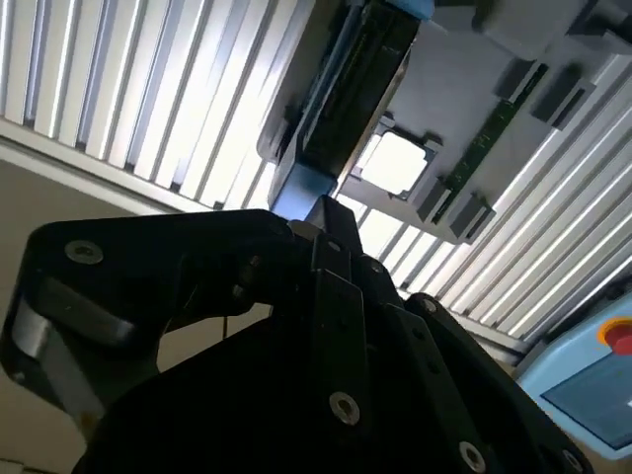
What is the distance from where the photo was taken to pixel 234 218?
108 mm

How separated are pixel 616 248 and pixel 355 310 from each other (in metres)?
0.396

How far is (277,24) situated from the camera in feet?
0.890

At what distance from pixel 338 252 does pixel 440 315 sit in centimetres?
3.5

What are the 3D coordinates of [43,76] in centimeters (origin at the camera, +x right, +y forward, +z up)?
(-20.3, 28.8, 11.9)

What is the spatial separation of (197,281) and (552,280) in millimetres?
401

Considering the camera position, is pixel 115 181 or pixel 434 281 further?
pixel 434 281

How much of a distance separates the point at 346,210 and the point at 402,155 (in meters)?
0.161

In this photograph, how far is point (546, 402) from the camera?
0.438 m

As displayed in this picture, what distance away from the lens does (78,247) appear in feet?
0.243

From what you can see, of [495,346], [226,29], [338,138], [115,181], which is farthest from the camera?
[495,346]

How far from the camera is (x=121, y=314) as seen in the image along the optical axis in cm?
6.6

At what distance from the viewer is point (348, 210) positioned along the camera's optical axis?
0.159 meters

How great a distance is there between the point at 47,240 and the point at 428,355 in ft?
0.263

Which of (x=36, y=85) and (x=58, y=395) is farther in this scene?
(x=36, y=85)

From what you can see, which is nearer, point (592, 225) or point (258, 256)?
point (258, 256)

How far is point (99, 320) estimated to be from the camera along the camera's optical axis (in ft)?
0.214

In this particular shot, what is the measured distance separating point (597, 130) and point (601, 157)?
0.084 feet

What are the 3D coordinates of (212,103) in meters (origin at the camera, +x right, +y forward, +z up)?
(-0.079, 0.299, 0.102)

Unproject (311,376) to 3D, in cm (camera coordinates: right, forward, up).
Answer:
(-0.1, 6.7, -2.4)

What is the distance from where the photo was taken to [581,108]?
0.995 ft

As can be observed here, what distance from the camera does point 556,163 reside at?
1.072ft

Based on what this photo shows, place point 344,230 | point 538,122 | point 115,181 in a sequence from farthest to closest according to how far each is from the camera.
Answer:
point 115,181
point 538,122
point 344,230
